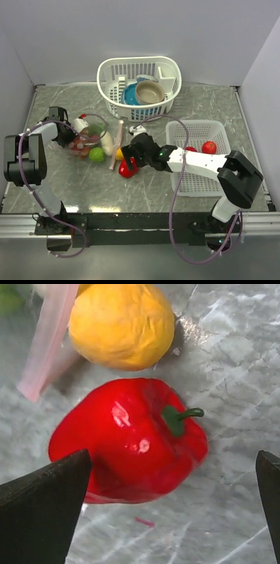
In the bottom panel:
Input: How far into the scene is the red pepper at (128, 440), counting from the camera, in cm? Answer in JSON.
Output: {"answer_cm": 14.5}
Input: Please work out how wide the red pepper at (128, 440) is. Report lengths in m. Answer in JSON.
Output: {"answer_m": 0.071}
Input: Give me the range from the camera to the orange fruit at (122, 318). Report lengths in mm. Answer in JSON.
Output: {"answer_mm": 152}
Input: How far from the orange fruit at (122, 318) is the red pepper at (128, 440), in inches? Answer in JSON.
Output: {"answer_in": 2.5}
